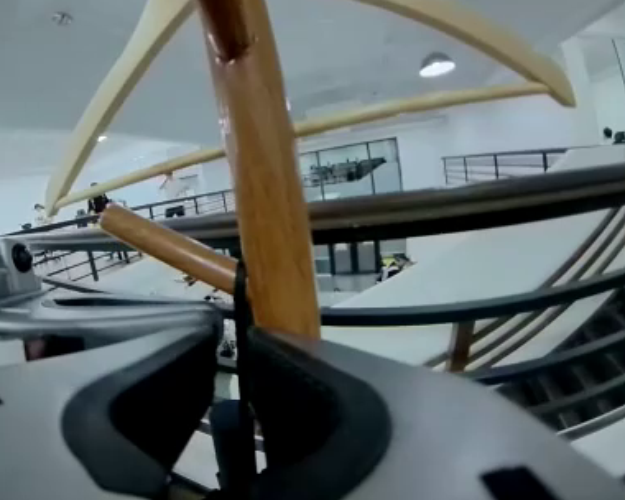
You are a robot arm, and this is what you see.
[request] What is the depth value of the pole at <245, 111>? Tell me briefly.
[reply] 9.0 centimeters.
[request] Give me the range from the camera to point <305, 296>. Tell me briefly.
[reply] About 11.6 centimeters from the camera.
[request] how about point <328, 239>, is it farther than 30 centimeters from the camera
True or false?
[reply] true
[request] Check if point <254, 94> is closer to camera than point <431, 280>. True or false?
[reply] true
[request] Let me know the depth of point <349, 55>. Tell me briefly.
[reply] Depth: 385.8 centimeters.
